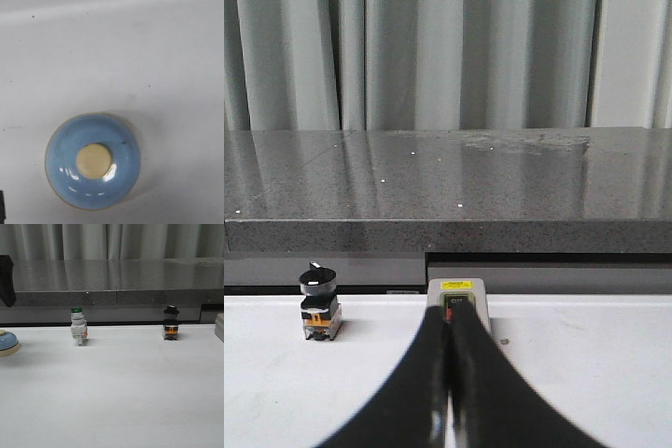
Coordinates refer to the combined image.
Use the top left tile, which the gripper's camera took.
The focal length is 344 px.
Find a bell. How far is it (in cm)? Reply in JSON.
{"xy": [93, 161], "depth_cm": 19.8}
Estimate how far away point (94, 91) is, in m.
0.245
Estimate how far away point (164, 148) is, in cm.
24.7
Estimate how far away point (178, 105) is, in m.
0.250
